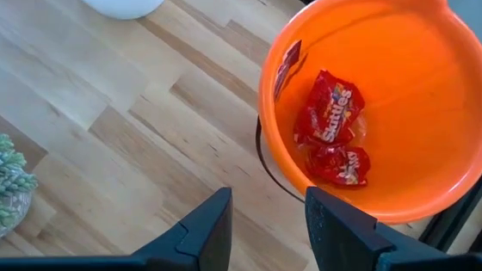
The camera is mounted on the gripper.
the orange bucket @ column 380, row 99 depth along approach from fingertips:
19.7 cm
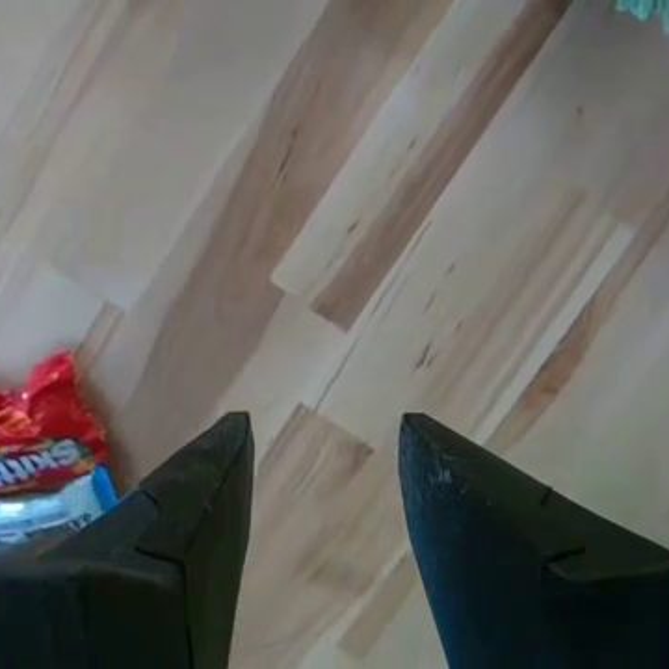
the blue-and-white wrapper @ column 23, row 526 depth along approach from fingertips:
12.5 cm
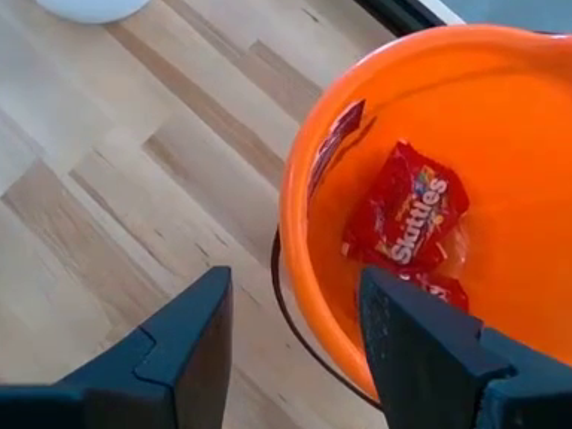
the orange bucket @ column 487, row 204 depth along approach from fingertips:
18.6 cm
